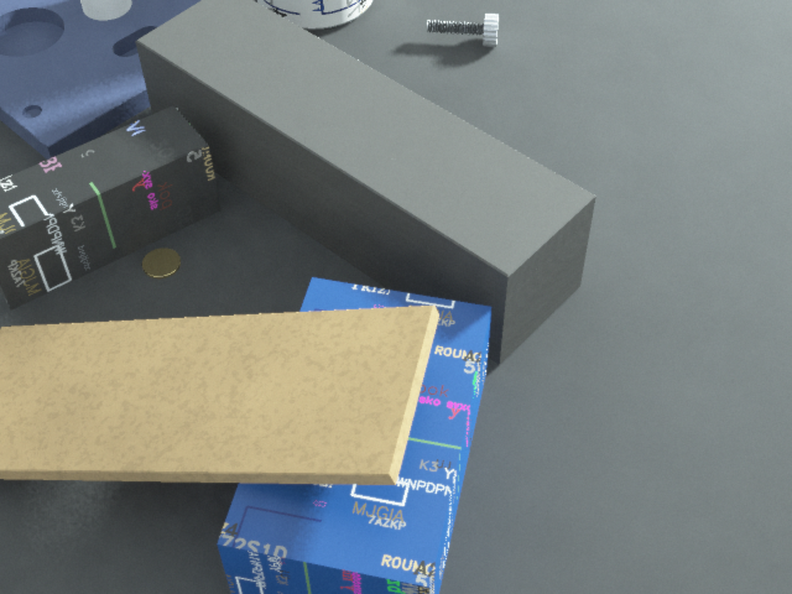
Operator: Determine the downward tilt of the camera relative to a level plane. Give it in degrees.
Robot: ~50°
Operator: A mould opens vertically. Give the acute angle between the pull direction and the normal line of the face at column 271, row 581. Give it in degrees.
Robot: ~90°
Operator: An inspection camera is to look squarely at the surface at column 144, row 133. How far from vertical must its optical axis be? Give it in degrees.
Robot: ~0°
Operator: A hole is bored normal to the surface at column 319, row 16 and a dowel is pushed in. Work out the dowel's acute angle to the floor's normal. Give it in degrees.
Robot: ~90°
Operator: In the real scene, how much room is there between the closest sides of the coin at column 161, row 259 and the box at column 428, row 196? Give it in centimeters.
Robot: ~5 centimeters
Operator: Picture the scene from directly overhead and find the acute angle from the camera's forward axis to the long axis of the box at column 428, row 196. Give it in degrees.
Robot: ~47°
